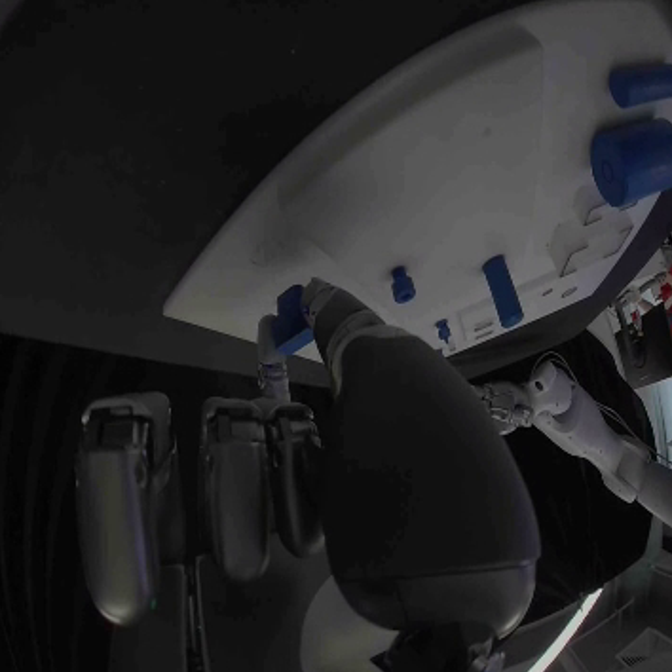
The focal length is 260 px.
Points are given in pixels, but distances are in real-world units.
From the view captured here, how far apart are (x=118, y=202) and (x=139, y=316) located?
9.0cm

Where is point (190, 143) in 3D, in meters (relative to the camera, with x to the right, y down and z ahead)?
(-0.057, -0.064, 0.082)

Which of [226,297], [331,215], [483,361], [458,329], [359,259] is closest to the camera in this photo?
[331,215]

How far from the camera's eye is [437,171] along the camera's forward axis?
0.093 metres

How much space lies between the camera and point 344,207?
103mm

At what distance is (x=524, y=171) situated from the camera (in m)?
0.094

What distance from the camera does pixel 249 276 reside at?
0.148 m

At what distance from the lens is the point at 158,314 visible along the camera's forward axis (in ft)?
0.525

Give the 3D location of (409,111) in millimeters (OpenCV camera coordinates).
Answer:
(25, -61, 73)

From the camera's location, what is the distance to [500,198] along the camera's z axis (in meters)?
0.108

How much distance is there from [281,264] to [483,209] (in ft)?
0.371

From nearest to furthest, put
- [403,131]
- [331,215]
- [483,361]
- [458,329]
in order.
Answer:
1. [403,131]
2. [331,215]
3. [458,329]
4. [483,361]

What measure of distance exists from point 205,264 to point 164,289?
0.042 m

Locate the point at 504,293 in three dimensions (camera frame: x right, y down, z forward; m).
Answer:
(0.109, -0.025, 0.145)

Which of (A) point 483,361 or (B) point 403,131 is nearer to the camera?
(B) point 403,131

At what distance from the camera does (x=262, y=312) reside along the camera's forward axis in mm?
183

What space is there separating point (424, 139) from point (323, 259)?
3.25 inches

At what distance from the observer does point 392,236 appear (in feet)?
0.403

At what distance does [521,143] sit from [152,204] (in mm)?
164

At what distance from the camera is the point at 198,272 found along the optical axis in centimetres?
13.3

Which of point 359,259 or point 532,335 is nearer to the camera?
point 359,259

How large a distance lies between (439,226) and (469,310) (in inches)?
6.20

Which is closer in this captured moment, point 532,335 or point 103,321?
point 103,321
